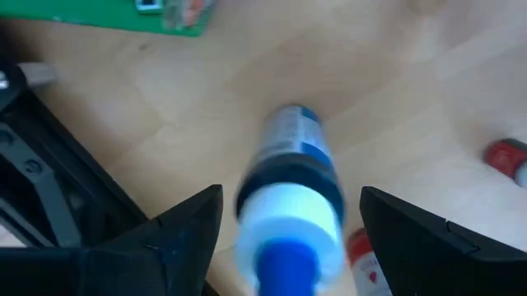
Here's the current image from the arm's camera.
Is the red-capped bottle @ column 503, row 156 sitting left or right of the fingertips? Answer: Pretty sure it's right.
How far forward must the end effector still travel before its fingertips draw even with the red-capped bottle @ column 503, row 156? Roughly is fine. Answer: Something like 3 cm.
